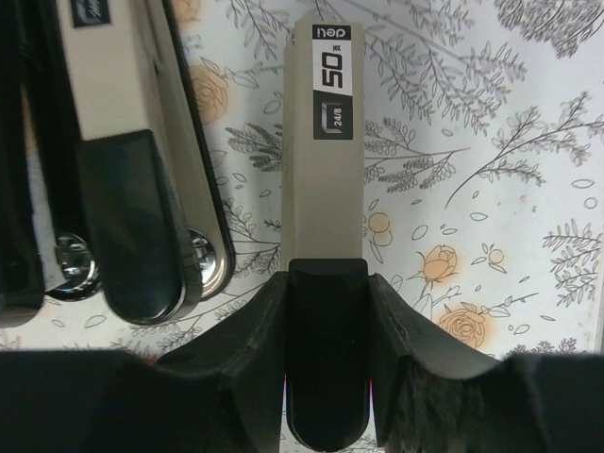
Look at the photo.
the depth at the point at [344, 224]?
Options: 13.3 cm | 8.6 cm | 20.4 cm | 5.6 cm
13.3 cm
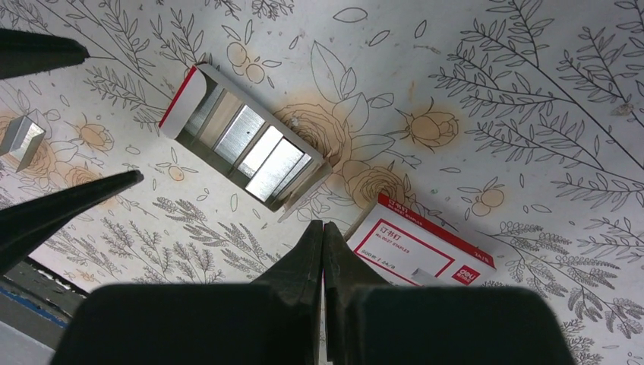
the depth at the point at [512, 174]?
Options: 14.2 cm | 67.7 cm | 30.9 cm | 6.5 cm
14.2 cm
